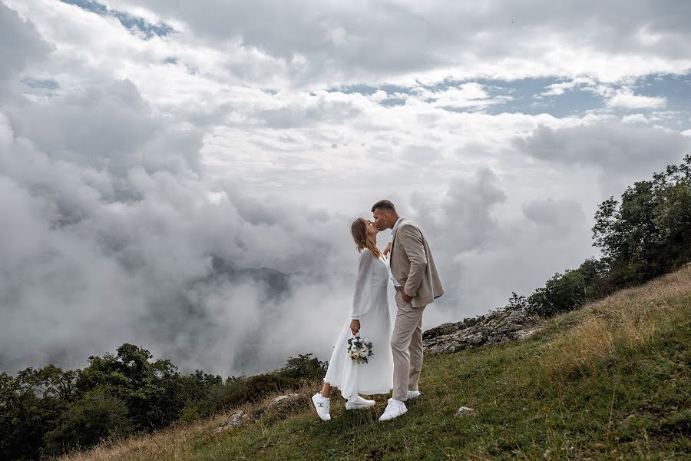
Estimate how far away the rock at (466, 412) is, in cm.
611.3
